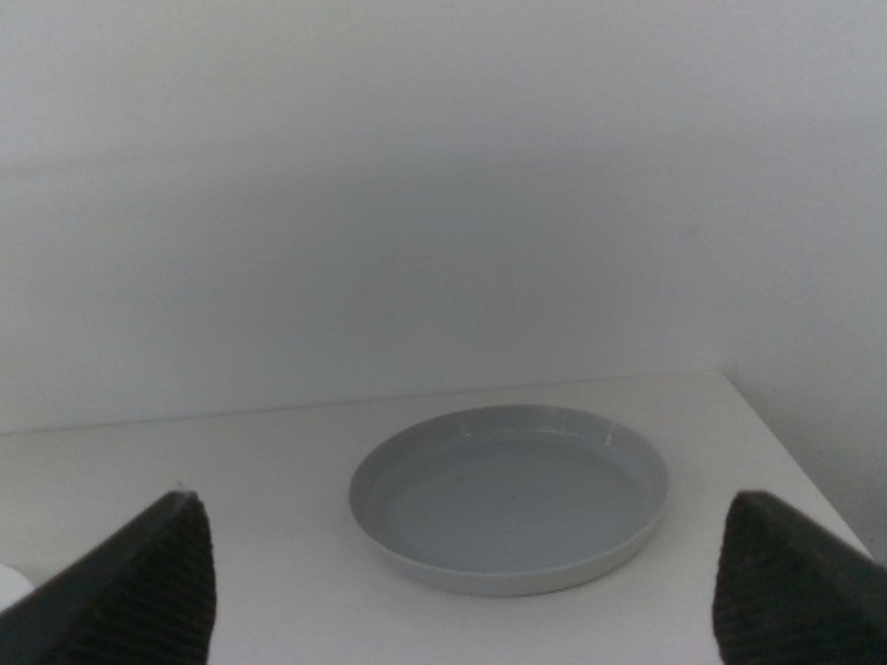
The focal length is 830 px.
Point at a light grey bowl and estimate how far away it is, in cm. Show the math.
Pixel: (509, 497)
Opposite edges: (352, 510), (665, 490)
Apparent size = √((665 − 352)² + (510 − 490)²) = 314 px
Physical size ≈ 18.1 cm
Depth = focal length × physical size / apparent size = 830 × 18.1 / 314 = 47.8 cm
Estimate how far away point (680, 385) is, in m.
0.635
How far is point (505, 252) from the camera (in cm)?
61.5
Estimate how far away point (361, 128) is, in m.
0.584
